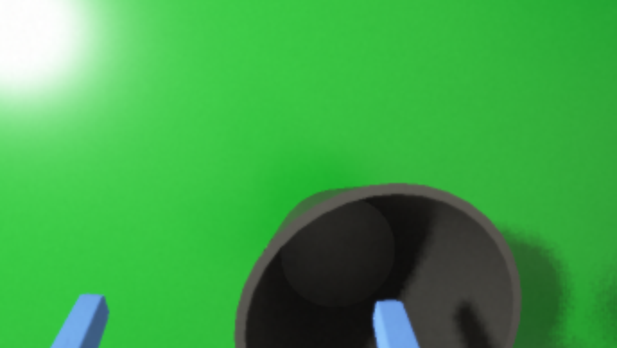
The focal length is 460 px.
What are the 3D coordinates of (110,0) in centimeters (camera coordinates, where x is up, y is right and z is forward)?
(8.5, -9.8, 20.1)

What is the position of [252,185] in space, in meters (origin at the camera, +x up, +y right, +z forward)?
(-0.006, -0.027, 0.216)

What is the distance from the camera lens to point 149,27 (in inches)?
8.05

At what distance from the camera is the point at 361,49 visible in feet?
0.705

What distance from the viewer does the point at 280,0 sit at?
209 mm

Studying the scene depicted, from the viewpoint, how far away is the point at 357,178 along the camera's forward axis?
0.220 meters

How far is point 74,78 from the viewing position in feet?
0.665

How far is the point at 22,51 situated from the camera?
0.651 ft

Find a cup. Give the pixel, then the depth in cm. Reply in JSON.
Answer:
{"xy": [338, 291], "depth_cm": 22.0}

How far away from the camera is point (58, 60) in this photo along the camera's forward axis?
0.201 meters

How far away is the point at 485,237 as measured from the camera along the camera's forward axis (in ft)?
0.432
